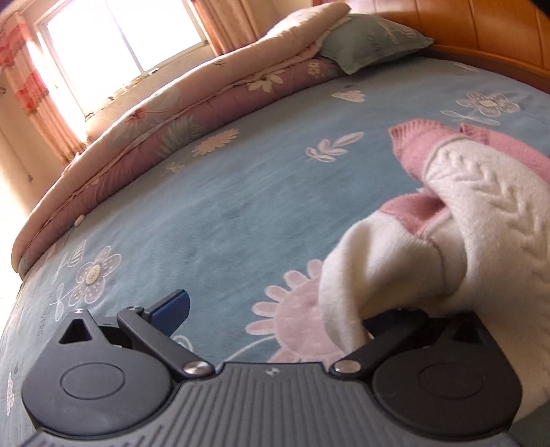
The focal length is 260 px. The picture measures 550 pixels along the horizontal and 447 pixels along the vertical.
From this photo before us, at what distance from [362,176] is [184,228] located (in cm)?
29.4

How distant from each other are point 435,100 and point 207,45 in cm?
217.7

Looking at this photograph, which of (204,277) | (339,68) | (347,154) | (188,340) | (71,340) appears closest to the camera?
(71,340)

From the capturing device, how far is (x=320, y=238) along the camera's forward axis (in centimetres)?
29.6

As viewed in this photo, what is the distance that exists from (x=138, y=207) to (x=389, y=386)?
64.7 cm

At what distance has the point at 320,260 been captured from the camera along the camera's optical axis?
273mm

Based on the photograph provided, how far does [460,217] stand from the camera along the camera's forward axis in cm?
8.0

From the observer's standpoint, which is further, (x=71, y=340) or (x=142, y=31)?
(x=142, y=31)

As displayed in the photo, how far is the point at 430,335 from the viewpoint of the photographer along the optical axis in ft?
0.253

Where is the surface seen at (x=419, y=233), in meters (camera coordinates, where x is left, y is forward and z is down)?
(-0.056, 0.087, 0.001)

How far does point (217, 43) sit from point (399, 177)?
219.1cm

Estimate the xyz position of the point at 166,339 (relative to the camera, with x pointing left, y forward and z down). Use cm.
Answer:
(3.5, 7.4, 3.5)

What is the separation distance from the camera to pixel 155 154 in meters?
0.765

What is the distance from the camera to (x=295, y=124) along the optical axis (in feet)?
1.856

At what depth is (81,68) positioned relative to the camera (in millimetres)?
1535

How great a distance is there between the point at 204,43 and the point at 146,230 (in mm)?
2211

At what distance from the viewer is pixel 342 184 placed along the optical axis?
34.9 centimetres

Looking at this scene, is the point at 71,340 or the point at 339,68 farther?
the point at 339,68

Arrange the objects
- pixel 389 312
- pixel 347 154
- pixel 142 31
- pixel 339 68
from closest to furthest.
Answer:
pixel 389 312 < pixel 347 154 < pixel 339 68 < pixel 142 31

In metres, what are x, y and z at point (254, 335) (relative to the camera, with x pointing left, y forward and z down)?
(0.017, 0.234, 0.099)

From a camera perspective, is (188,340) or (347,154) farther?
(347,154)

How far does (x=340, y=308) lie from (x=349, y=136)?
0.416 meters

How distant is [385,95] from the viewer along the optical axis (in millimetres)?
524
